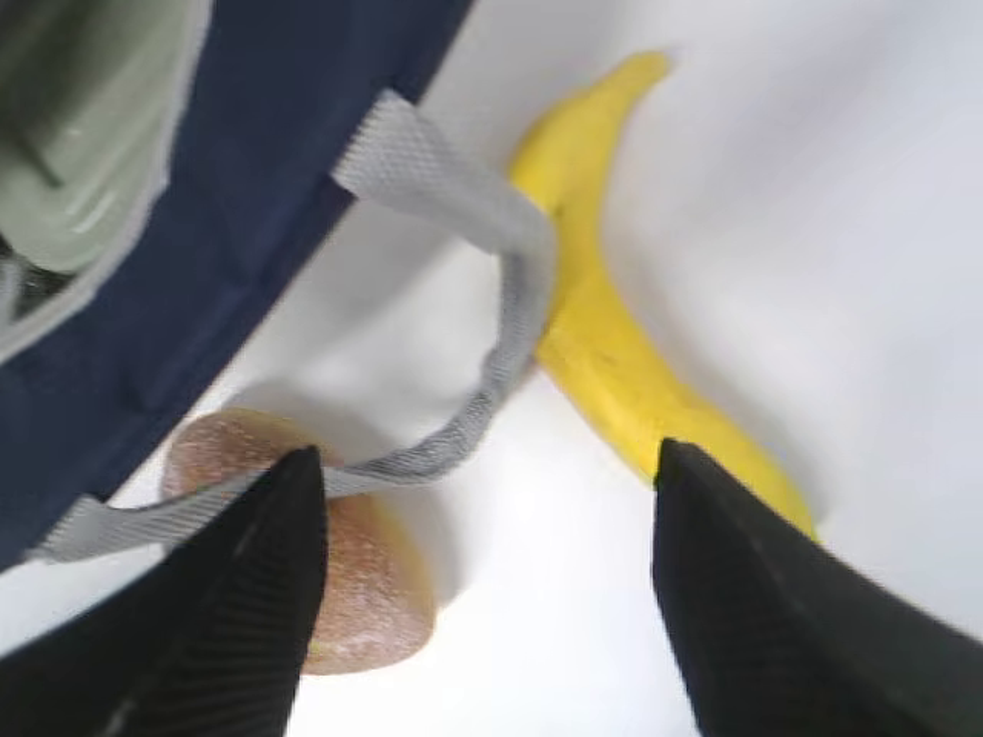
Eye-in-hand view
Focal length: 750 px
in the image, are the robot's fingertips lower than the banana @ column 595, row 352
Yes.
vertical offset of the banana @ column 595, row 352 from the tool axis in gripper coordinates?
Down by 4.0 centimeters.
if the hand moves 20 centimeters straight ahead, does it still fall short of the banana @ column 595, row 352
No.
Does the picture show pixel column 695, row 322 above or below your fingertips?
Above.
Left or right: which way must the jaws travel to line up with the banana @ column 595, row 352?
Right.
